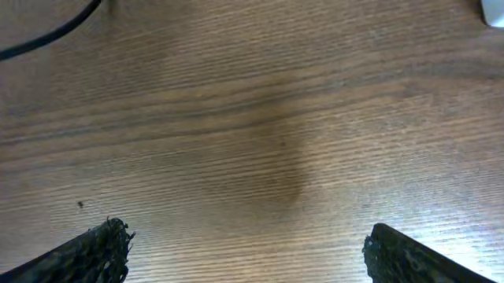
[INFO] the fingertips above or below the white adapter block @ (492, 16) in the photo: Below.
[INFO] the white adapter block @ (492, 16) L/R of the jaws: Right.
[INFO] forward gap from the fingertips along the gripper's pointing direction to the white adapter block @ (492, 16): 2.7 inches.
